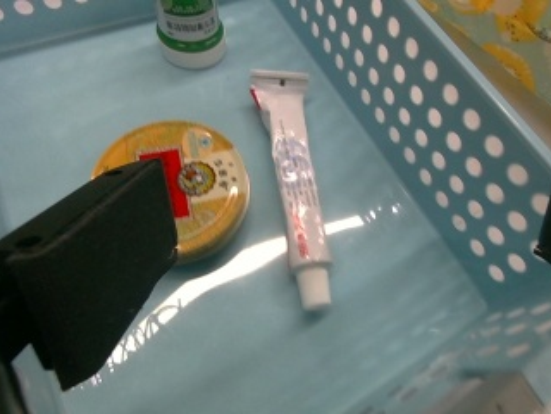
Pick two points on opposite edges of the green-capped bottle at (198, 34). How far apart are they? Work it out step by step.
Actual span: about 3.8 cm
Edges: (157, 34), (224, 34)
Span in pixels = 224 - 157 = 67 px
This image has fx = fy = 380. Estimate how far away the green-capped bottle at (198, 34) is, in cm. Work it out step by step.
Distance from the camera = focal length * actual span / span in pixels = 380 * 3.8 / 67 = 21.6 cm
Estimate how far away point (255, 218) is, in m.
0.195
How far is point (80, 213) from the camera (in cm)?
6.1
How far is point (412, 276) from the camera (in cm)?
19.4
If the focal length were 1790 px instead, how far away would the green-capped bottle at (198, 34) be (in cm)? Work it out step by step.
Distance from the camera = focal length * actual span / span in pixels = 1790 * 3.8 / 67 = 101.5 cm
